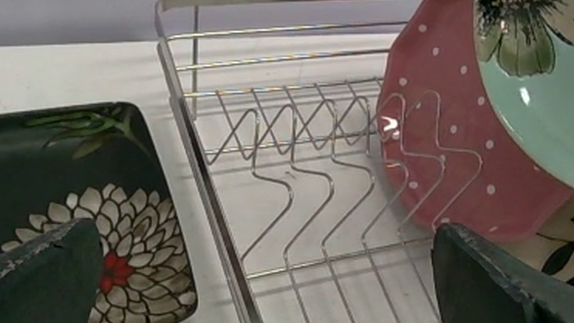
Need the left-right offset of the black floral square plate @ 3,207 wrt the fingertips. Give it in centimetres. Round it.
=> 19 centimetres to the left
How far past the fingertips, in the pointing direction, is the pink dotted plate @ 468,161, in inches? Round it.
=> about 8 inches
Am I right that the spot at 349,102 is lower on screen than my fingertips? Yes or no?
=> no
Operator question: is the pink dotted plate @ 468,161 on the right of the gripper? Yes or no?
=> yes
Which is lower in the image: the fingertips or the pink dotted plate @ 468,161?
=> the fingertips
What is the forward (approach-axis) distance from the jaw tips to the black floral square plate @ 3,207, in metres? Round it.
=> about 0.16 metres
